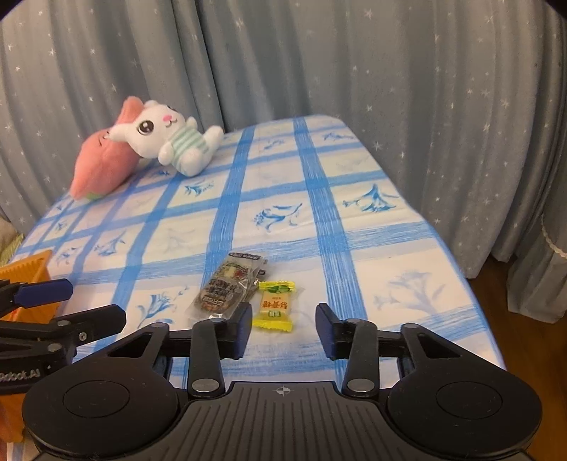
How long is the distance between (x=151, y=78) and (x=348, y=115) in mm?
518

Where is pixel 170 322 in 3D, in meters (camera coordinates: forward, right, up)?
(0.222, -0.104, -0.071)

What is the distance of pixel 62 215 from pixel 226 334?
2.129ft

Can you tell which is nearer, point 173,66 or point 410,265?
point 410,265

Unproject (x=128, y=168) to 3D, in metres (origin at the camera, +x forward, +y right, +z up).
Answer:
(0.468, -0.321, 0.160)

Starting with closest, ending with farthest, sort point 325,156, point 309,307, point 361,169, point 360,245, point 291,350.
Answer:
point 291,350 → point 309,307 → point 360,245 → point 361,169 → point 325,156

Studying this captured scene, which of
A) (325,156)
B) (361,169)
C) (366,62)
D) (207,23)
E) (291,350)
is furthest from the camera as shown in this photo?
(366,62)

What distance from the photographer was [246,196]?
0.346 m

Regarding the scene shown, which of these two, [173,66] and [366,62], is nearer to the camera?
[173,66]

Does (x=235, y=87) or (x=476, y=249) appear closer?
(x=235, y=87)

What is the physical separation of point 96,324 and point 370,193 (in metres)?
0.302

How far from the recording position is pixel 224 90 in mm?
568

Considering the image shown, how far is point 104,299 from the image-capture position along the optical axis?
254 mm

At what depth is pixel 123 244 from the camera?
1.058ft

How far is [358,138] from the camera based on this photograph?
26.65 inches

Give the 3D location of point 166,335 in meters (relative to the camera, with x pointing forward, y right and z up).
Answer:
(0.081, -0.040, -0.031)

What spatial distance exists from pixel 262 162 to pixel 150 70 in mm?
396

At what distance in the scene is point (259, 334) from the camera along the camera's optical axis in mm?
200

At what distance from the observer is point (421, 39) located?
1.586 ft

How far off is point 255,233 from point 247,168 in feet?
0.561

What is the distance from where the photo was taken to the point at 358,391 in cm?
5.5

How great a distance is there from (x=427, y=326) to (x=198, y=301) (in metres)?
0.185

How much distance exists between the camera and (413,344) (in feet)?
0.240
